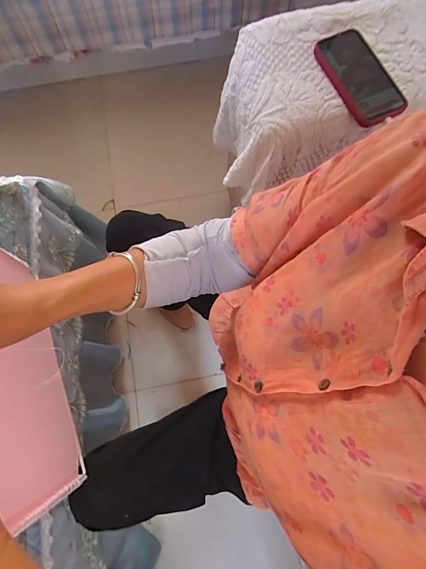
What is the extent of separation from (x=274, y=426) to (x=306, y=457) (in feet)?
0.125

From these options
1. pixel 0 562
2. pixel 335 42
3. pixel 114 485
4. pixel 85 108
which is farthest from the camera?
pixel 85 108

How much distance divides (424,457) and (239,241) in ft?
0.735

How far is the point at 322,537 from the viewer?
0.725 ft

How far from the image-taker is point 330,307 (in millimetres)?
233

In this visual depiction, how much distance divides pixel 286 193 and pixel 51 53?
1.025 meters

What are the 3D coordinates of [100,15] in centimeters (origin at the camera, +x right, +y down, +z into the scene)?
(-30.1, -71.4, 83.8)

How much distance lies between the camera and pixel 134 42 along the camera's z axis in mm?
943

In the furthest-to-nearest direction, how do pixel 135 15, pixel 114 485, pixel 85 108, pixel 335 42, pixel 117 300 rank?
pixel 85 108 > pixel 135 15 > pixel 335 42 > pixel 114 485 > pixel 117 300

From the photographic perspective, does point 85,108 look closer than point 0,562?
No

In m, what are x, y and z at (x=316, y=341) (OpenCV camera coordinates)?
(0.082, 0.045, 0.252)

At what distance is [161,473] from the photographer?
0.484 m

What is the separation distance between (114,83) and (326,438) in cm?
151.9

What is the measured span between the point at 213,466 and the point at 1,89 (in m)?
1.524

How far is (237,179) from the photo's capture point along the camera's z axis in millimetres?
607

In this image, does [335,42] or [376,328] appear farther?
[335,42]

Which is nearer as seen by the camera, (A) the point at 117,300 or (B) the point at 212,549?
(A) the point at 117,300

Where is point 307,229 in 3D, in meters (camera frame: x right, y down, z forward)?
(0.077, -0.045, 0.257)

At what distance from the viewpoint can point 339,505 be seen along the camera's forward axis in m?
0.206

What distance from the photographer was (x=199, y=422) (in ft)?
1.730

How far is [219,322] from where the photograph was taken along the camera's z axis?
0.481 m

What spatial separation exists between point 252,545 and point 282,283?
3.247 feet

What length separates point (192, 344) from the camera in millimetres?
981
